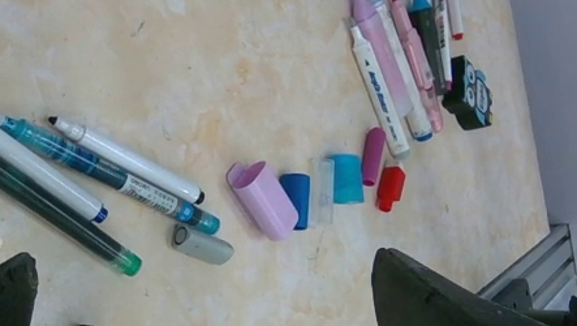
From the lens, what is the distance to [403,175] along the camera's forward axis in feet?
1.393

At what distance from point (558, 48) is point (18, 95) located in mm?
713

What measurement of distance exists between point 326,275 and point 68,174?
188 mm

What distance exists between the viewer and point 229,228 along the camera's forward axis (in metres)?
0.294

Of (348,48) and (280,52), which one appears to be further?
(348,48)

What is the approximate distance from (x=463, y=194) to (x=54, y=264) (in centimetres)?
41.5

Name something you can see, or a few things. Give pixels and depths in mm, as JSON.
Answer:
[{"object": "uncapped pens", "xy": [33, 163], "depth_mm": 202}]

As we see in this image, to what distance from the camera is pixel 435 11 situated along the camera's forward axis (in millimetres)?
537

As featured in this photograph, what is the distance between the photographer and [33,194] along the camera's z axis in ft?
0.659

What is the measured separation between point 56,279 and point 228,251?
8.8 cm

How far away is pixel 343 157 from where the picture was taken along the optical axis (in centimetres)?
36.9

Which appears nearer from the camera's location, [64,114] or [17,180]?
[17,180]

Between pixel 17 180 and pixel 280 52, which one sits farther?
pixel 280 52

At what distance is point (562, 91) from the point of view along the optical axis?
0.766m

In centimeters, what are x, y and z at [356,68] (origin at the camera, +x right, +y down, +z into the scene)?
(4.7, -6.8, 42.0)

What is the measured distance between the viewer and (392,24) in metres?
0.443

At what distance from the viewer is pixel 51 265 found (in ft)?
0.691

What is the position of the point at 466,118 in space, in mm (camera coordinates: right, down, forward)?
(161, -40, 547)
